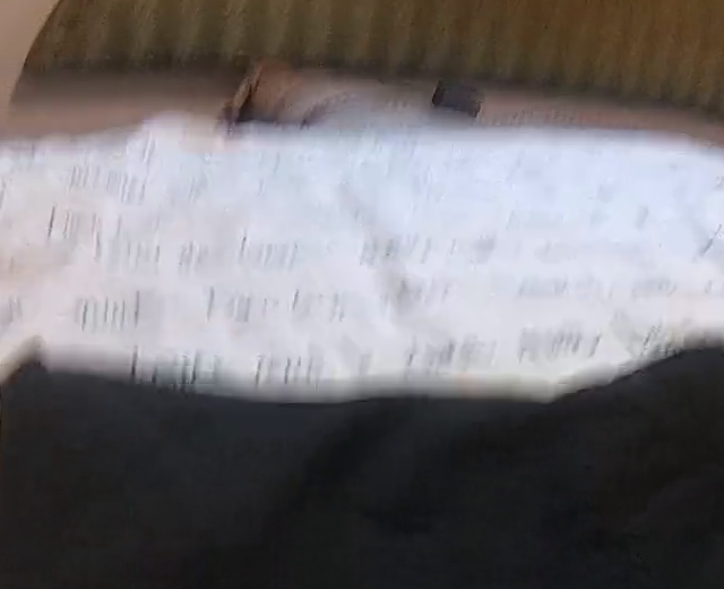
Along the camera's viewing axis, the spot at pixel x=355, y=14 is 5 ft out.
Between the spot at pixel x=449, y=269 and the spot at pixel x=205, y=444, the one closer to the camera is the spot at pixel x=205, y=444.
The spot at pixel x=146, y=63 sits 5 ft from the camera.
The camera depth at the spot at pixel x=240, y=14 is 5 ft.
The spot at pixel x=612, y=51 appears at a camera distance of 5 ft.
Along the camera's viewing axis, the spot at pixel x=286, y=160 is 2 ft out.
Between the spot at pixel x=240, y=14 and the spot at pixel x=449, y=269, the distance is 4 ft.
Taking depth into account, the spot at pixel x=612, y=51 and the spot at pixel x=286, y=160 are 4 ft apart.
